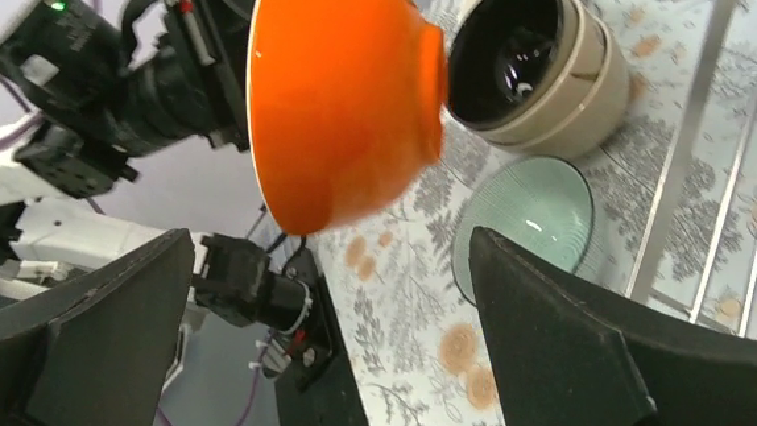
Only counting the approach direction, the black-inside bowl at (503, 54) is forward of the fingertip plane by 25.2 centimeters.
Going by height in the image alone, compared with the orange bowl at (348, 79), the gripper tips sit lower.
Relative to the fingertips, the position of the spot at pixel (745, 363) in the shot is lower.
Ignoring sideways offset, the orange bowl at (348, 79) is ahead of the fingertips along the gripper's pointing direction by 4.8 centimeters.
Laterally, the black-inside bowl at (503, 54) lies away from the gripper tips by 13.2 centimeters right.
